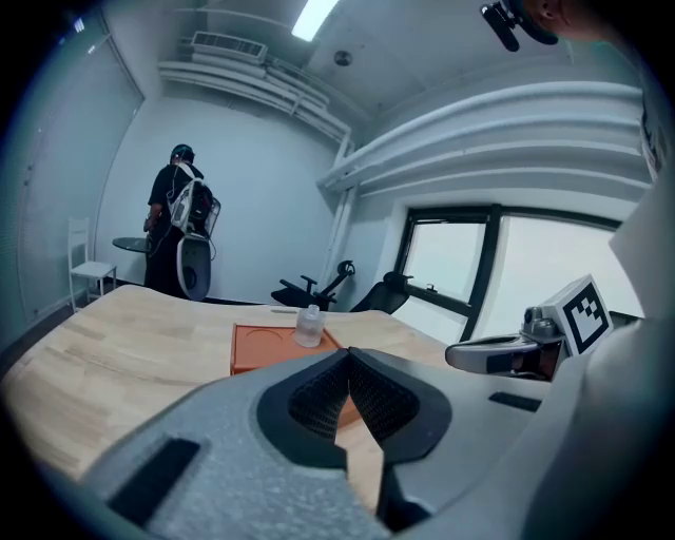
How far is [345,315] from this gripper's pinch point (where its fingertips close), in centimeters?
73.4

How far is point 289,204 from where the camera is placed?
2.009 metres

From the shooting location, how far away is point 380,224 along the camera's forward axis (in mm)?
1704

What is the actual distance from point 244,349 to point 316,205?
7.402 feet

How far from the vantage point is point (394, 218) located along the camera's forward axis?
5.258 ft

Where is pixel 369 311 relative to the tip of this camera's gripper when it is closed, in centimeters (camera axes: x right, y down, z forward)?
(17.3, 21.4, 89.7)

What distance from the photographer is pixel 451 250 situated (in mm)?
1312

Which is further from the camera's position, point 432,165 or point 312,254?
point 312,254

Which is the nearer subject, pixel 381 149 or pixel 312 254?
pixel 381 149

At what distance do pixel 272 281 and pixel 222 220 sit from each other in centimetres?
100.7

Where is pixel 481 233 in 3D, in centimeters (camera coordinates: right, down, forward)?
(119.2, -31.6, 108.8)

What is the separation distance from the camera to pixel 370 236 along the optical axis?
179.3 cm

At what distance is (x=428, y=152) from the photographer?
98.8 cm

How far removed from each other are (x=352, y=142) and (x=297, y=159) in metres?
0.816

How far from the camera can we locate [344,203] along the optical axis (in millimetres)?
2014

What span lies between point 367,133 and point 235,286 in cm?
292.9

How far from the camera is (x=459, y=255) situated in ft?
4.089

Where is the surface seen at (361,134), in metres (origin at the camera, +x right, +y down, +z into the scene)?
(0.305, -2.139, 2.047)

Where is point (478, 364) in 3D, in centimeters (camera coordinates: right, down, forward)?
(14.4, 9.9, 12.3)

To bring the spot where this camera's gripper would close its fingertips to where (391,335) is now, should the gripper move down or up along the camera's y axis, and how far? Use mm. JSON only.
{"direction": "down", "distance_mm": 251}

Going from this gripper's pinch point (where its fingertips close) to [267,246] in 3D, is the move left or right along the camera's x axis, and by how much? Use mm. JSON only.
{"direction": "left", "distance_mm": 982}

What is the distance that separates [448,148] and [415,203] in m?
0.685

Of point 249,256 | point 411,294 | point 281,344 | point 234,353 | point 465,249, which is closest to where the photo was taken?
point 234,353

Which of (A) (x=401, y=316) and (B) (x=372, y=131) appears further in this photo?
(B) (x=372, y=131)

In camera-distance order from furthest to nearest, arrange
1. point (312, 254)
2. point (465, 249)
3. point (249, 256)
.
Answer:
point (312, 254) > point (249, 256) > point (465, 249)

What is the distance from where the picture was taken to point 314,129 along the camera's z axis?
1921mm

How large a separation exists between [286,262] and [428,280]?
177.9cm
